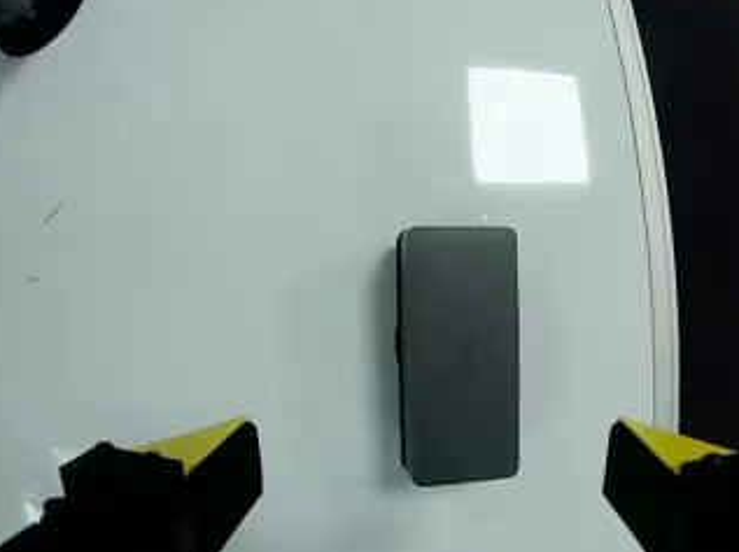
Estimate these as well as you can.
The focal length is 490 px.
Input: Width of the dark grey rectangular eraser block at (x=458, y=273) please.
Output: ~4.6 cm
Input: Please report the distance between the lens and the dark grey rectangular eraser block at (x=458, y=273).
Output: ~19.2 cm
